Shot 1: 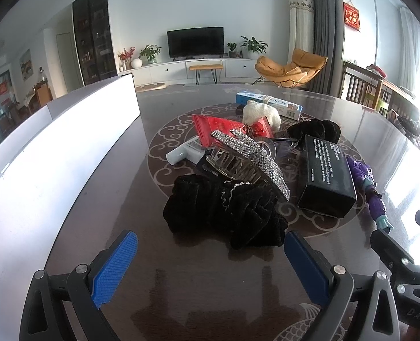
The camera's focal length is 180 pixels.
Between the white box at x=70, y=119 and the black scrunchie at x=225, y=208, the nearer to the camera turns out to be the black scrunchie.
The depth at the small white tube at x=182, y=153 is twenty-two centimetres.
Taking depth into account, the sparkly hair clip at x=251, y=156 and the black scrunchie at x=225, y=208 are five centimetres apart.
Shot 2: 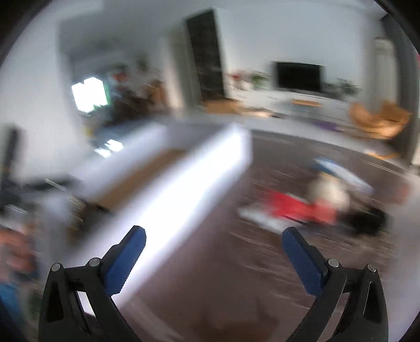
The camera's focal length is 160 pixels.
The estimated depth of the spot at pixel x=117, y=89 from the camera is three hundred forty-one centimetres.
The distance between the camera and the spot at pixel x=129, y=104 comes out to three hundred eighty-three centimetres.
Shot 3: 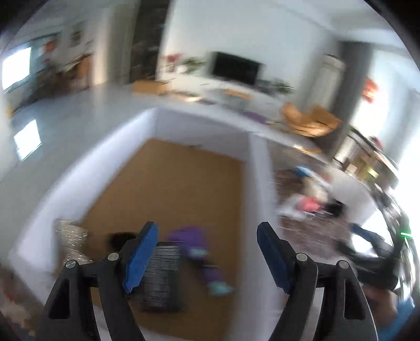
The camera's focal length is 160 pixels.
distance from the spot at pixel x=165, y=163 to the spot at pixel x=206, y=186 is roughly twelve centimetres
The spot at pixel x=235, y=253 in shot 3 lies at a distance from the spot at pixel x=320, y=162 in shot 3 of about sixty-eight centimetres.
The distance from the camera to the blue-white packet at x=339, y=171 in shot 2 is thirty centimetres.
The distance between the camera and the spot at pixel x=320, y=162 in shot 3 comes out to sixty-five centimetres.
